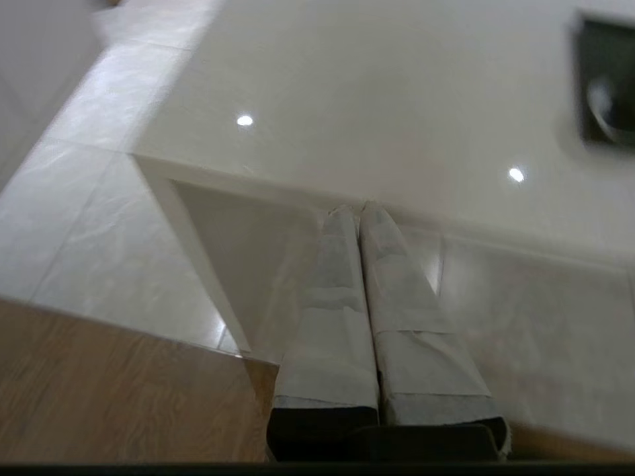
In camera coordinates, point <96, 431> has a depth of 100 cm.
Looking through the camera, point <79, 341> is about 111 cm away.
Along the camera's viewing axis, point <105, 434> is 100 cm out.
Point <87, 189> and point <176, 326> differ in depth, and the closer of them is point <176, 326>.
From point <45, 394> to point <96, 431> it is 17 cm.
A string stretched from point <105, 434> to point <114, 422> would measure 3 cm.
